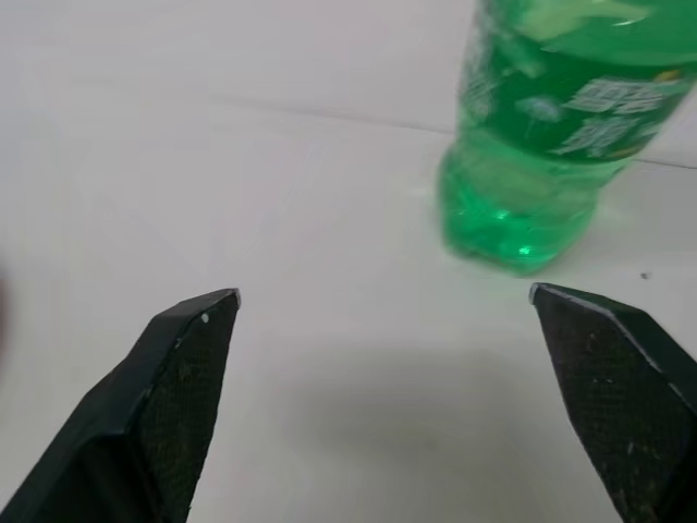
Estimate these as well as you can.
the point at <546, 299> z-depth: 10 cm
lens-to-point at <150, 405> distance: 6 cm
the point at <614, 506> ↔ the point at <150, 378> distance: 8 cm
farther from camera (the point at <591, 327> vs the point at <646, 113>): The point at <646, 113>
